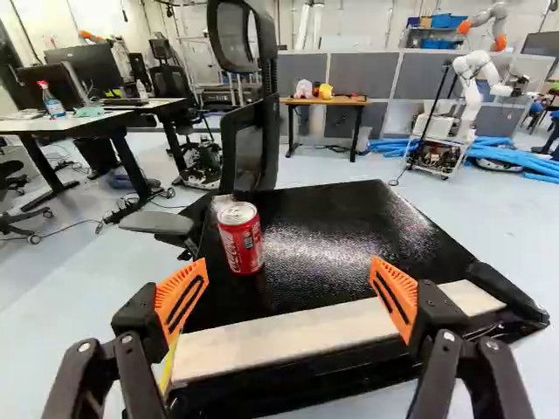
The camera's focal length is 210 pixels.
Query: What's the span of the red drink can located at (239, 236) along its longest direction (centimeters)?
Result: 11.5 cm
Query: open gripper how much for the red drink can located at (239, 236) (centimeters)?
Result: 5.3 cm
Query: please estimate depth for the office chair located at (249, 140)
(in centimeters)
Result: 65.7 cm
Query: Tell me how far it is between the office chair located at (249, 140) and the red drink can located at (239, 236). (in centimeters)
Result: 46.3 cm
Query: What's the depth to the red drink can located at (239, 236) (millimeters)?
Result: 283 mm
